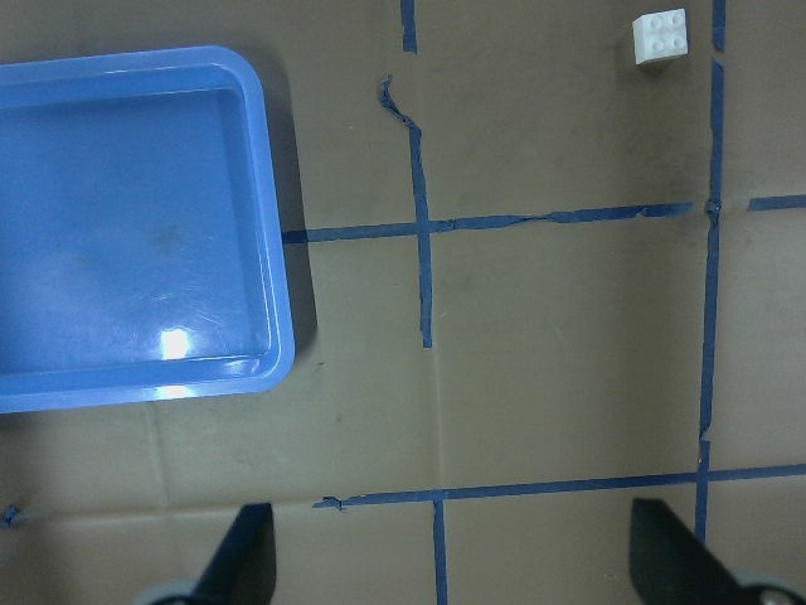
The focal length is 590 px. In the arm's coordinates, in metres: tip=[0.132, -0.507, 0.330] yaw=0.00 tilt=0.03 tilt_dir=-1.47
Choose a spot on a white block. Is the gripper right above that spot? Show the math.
White block: at (659, 32)
Where the gripper would land: (419, 316)
Error right in the image ≈ 0.178 m
Error up in the image ≈ 0.211 m
Image right, in the arm's axes = (cos(yaw), sin(yaw)) = (cos(0.00), sin(0.00)) = (1.000, 0.000)
Image up, in the arm's axes = (-sin(yaw), cos(yaw)) = (0.000, 1.000)
Move = error right × image right + error up × image up = 0.178 × (1.000, 0.000) + 0.211 × (0.000, 1.000) = (0.178, 0.211) m
New position = tip + move = (0.132, -0.507) + (0.178, 0.211) = (0.310, -0.296) m
Distance to move = √(0.178² + 0.211²) = 0.276 m
Lined up (within 0.02 m)? 0.276 ≥ 0.02, so no
